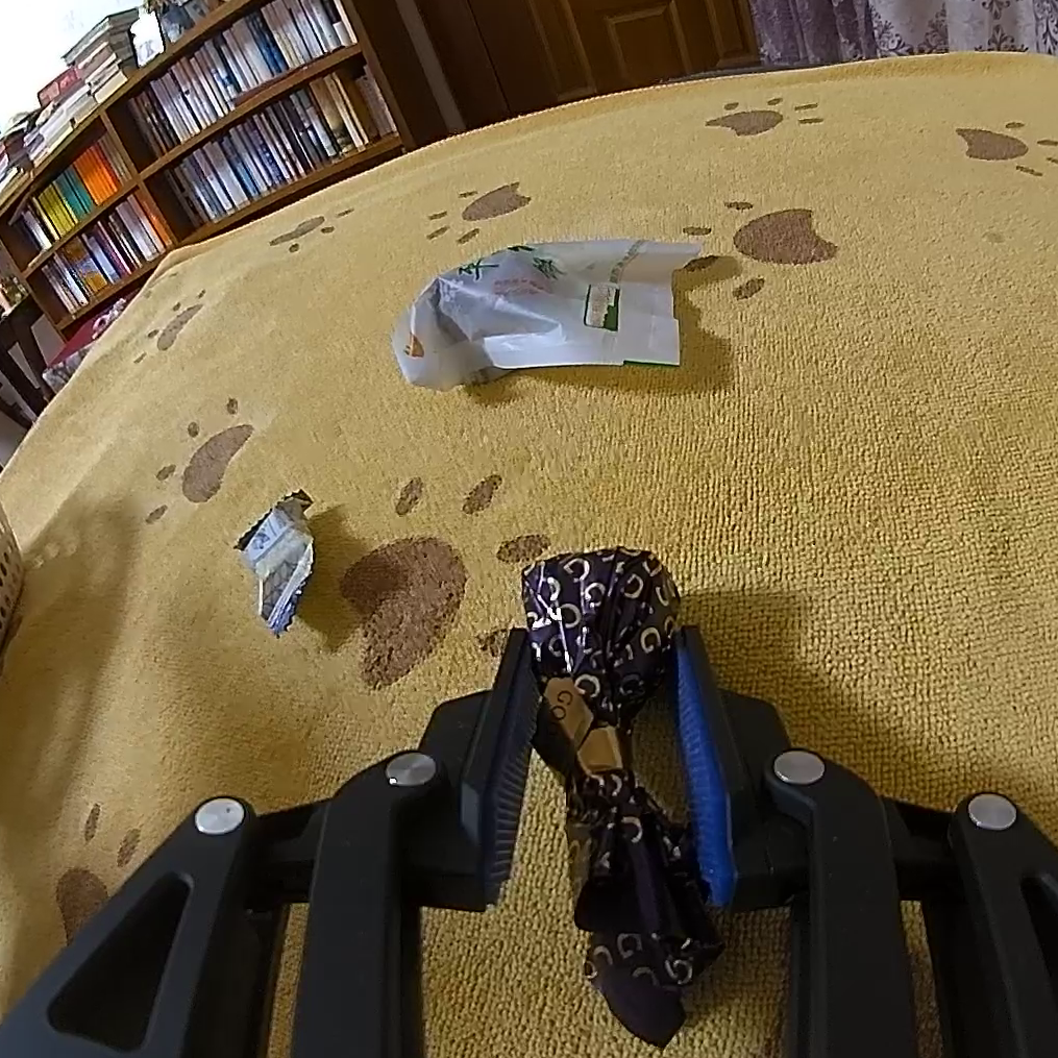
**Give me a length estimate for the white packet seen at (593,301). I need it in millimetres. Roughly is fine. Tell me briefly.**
92mm.

